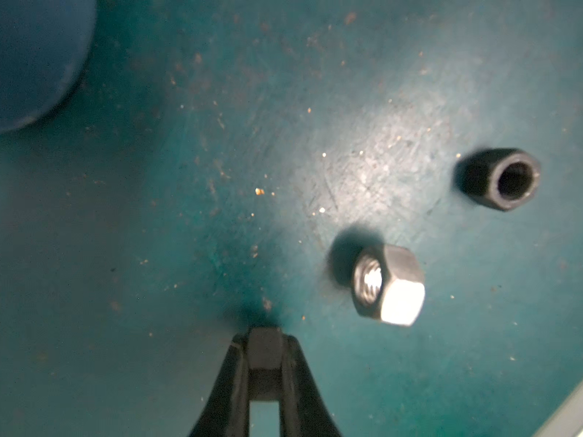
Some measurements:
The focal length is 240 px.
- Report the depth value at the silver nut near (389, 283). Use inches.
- Approx. 3.1 inches.
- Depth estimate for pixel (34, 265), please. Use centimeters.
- Approx. 8.1 centimeters.
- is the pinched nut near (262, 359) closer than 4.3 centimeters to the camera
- No.
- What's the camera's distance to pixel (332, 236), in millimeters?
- Approx. 95 millimeters.
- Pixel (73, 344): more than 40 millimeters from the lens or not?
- Yes.
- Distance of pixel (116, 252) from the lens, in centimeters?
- Approx. 8.4 centimeters.
